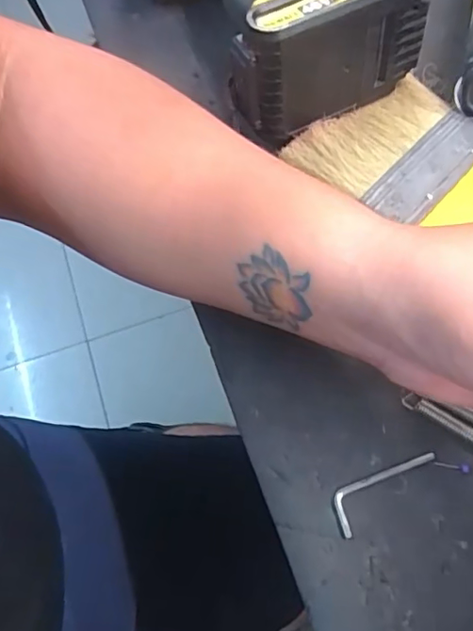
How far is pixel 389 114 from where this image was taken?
32.0cm

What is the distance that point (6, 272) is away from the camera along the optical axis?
113.1 cm

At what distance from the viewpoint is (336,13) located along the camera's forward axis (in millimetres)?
263

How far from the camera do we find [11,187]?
0.287 metres

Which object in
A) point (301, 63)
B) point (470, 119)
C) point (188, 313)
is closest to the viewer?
point (301, 63)

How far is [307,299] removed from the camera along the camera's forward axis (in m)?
0.218

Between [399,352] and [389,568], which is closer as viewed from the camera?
[399,352]

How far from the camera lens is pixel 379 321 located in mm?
198

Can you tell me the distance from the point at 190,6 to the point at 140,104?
0.164 meters

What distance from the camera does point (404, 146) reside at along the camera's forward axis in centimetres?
30.7

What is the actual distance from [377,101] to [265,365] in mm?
181

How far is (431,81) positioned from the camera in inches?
13.19

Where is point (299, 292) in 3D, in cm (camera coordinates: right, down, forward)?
(2.6, -1.0, 22.0)

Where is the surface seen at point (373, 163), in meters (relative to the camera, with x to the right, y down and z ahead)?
(0.080, -0.088, 0.299)

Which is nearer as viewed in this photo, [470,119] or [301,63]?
[301,63]

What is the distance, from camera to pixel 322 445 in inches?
10.46

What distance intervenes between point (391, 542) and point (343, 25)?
0.839ft

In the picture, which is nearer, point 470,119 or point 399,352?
point 399,352

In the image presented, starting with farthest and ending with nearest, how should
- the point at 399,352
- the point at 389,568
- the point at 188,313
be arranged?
1. the point at 188,313
2. the point at 389,568
3. the point at 399,352

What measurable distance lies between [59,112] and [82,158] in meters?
0.027

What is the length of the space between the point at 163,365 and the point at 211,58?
820mm

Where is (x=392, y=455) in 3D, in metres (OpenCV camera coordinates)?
(0.077, 0.067, 0.262)

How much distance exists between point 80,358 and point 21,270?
0.219 metres
